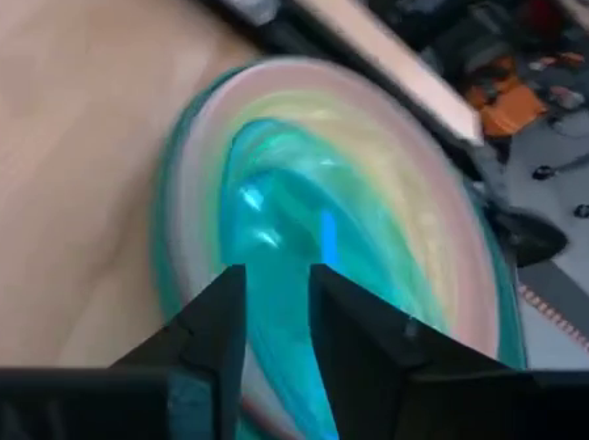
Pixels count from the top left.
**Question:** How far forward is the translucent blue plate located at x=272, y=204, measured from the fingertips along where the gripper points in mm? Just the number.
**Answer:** 87

